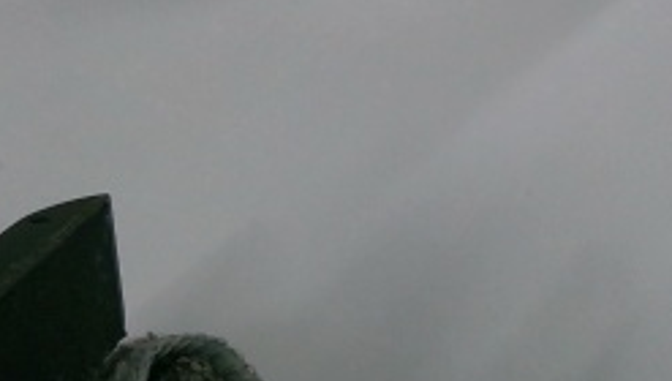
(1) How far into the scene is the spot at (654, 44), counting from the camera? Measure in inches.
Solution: About 8.2in
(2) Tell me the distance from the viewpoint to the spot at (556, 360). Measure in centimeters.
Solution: About 14.4cm
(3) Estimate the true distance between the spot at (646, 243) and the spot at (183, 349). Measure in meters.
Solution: About 0.132m
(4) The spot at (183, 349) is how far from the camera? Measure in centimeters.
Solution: About 8.7cm
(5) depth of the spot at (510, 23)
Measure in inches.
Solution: About 8.6in
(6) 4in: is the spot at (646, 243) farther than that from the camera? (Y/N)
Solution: Y
